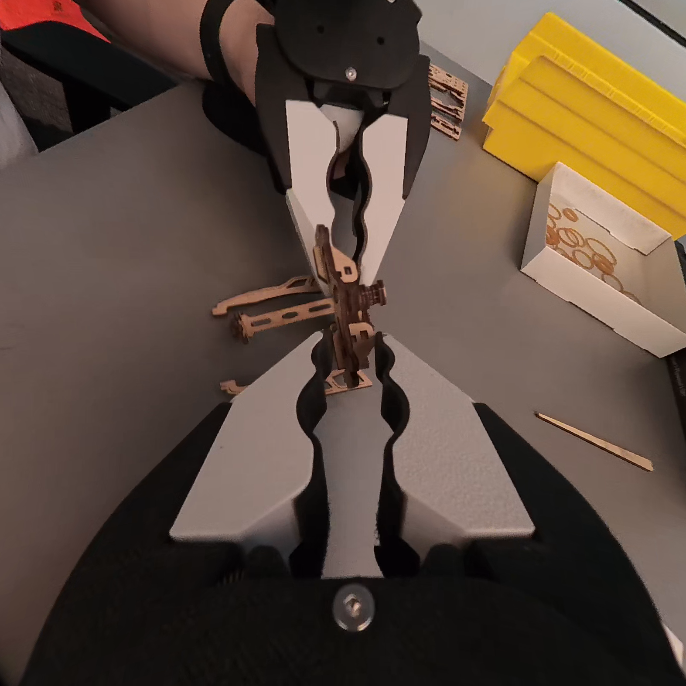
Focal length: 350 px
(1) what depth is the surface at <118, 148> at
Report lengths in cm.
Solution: 25.4 cm
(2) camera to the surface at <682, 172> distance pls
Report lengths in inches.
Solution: 14.7 in
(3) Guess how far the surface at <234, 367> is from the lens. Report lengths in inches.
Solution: 7.8 in
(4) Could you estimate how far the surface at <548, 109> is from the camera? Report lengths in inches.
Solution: 15.1 in
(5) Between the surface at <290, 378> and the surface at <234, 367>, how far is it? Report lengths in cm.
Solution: 10.3 cm
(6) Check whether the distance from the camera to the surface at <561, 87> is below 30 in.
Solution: yes
